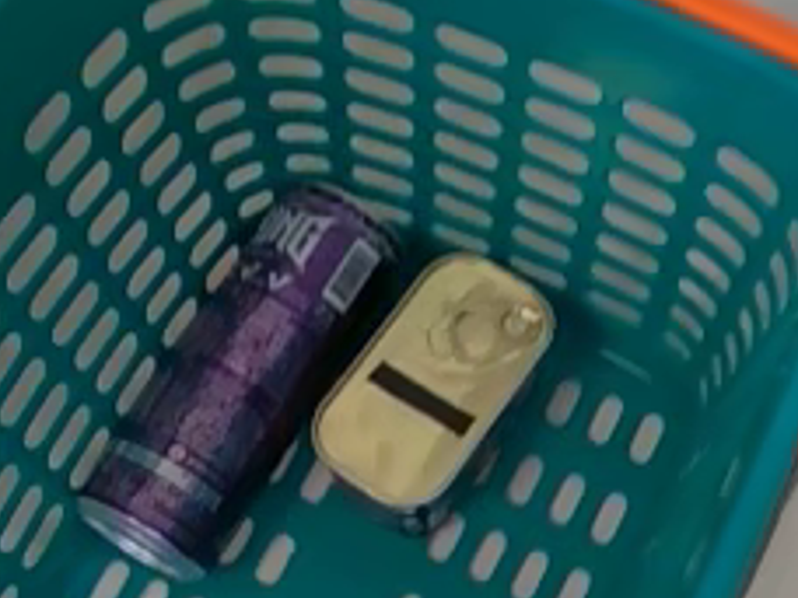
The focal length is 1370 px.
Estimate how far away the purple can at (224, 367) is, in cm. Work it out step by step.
True span ≈ 5.3 cm
Opposite edges: (182, 340), (302, 419)
Apparent span = √((302 - 182)² + (419 - 340)²) = 144 px
Depth = focal length × true span / apparent span = 1370 × 5.3 / 144 = 50.4 cm
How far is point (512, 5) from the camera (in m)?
0.428
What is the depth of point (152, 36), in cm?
45.1
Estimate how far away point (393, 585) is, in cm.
52.7
